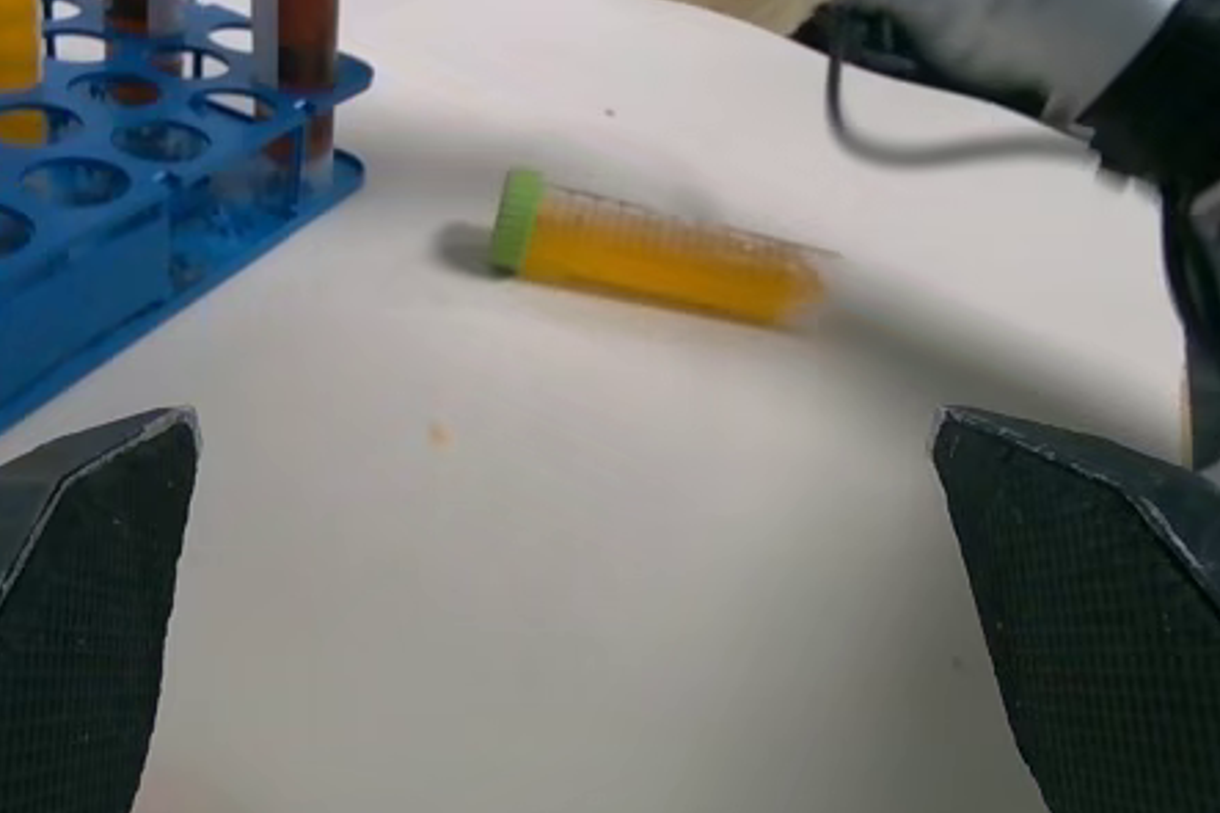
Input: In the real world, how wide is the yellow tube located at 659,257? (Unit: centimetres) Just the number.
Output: 2.8
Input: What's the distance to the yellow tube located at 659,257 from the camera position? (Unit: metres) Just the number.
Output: 0.359
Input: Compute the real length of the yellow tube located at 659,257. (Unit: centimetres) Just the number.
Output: 11.0
